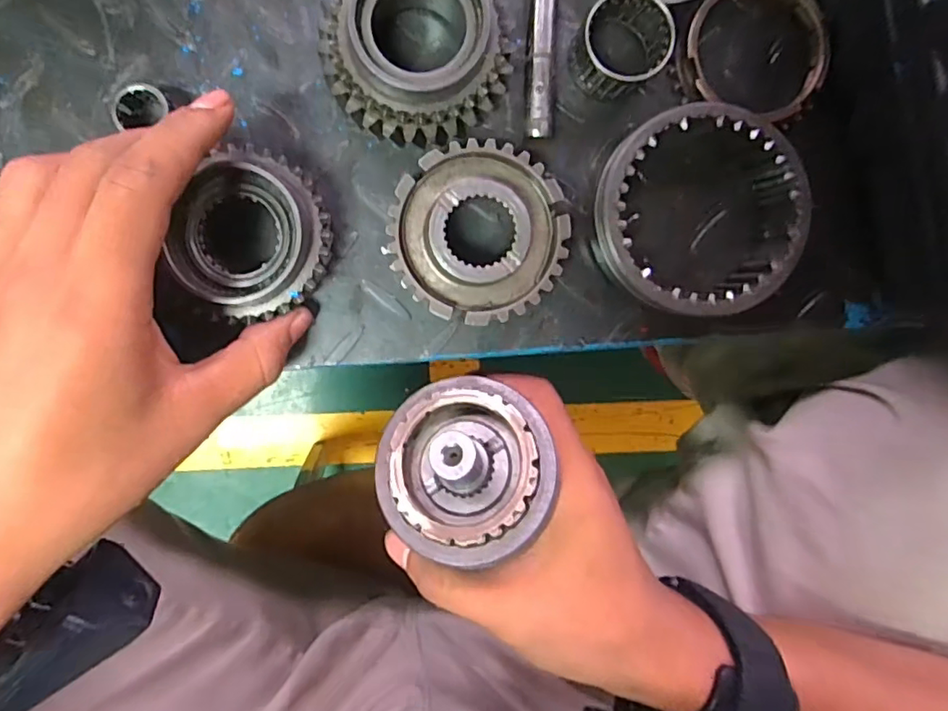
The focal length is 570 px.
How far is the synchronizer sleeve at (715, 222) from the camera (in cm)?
22.8
